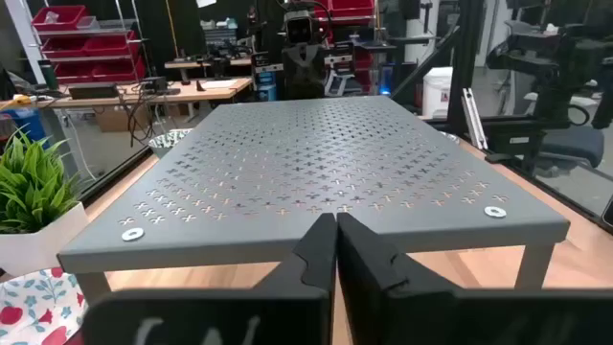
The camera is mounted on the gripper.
Query: The point at x=408, y=202 or the point at x=225, y=64: which one is nearer the camera? Answer in a sentence.
Result: The nearer one is the point at x=408, y=202.
Query: The point at x=291, y=203 or the point at x=489, y=134: which one is nearer the camera? Answer in a sentence.
Result: The nearer one is the point at x=291, y=203.
Query: The point at x=184, y=224 or the point at x=172, y=299: which one is nearer the camera? Answer in a sentence.
Result: The nearer one is the point at x=172, y=299.
Query: What's the camera depth reading for the point at x=203, y=28? Answer in a sentence.
Result: The depth is 192.4 in.
Query: how far away is the point at x=291, y=203 from the point at x=225, y=64
Answer in a sentence.
Result: They're about 109.9 in apart.
